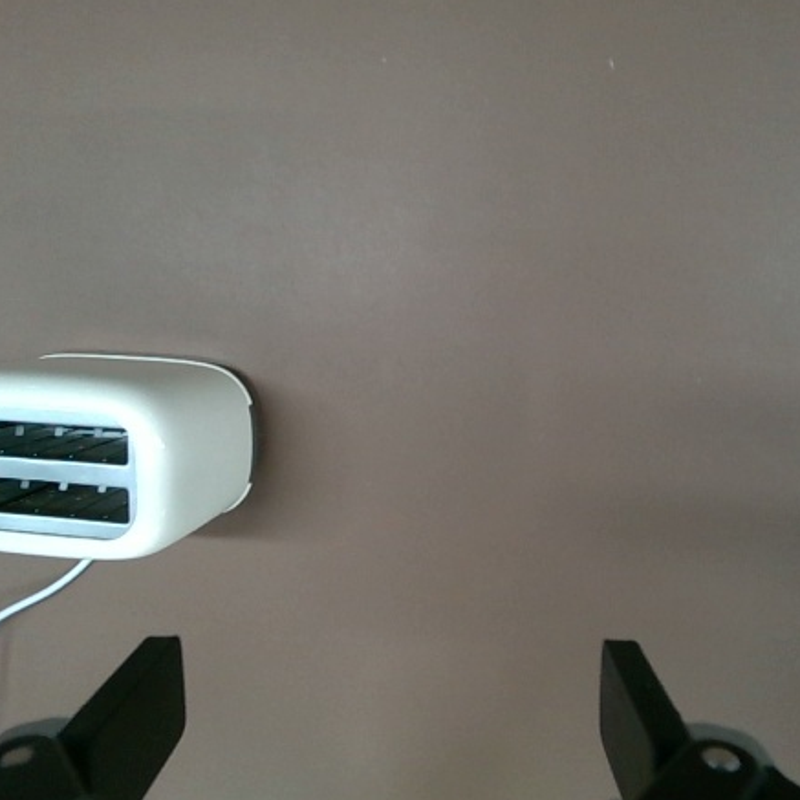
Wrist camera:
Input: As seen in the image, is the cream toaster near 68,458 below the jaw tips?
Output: no
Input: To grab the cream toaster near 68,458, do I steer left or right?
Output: left
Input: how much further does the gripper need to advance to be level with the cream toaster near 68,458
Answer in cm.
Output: 35.1
